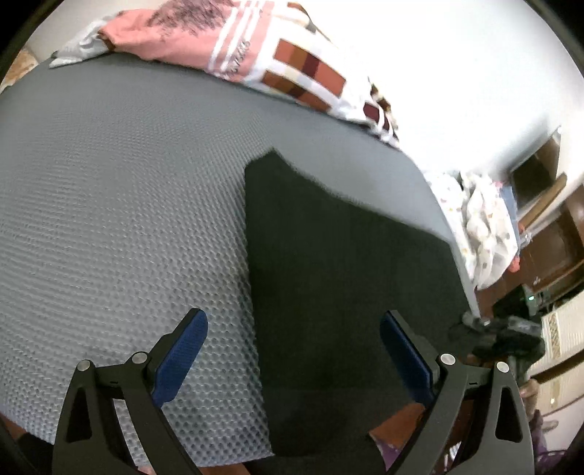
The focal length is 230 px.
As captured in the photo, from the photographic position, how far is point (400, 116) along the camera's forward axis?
0.62m

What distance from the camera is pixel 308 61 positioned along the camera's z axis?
0.31m

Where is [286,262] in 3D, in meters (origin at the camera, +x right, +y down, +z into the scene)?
(-0.005, 0.013, 0.181)

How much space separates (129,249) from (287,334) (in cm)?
13.5

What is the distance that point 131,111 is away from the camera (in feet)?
0.60

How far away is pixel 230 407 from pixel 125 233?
0.15m

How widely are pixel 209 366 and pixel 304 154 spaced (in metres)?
0.29

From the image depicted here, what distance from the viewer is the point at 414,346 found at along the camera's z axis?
7.9cm

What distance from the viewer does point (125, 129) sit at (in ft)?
0.56

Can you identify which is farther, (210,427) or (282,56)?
(282,56)

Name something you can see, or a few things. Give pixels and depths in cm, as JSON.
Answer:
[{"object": "grey textured mat", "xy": [119, 204], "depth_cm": 14.3}, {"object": "white printed cloth", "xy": [481, 229], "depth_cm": 70.6}]

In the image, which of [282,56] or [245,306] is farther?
[282,56]

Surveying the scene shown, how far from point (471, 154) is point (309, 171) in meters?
1.06

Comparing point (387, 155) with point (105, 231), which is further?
point (387, 155)

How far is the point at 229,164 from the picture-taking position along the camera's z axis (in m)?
0.22

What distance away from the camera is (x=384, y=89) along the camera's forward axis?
52.2cm

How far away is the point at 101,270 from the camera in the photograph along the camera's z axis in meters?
0.12

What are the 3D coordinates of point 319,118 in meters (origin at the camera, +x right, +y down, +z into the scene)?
(0.056, -0.262, 0.406)
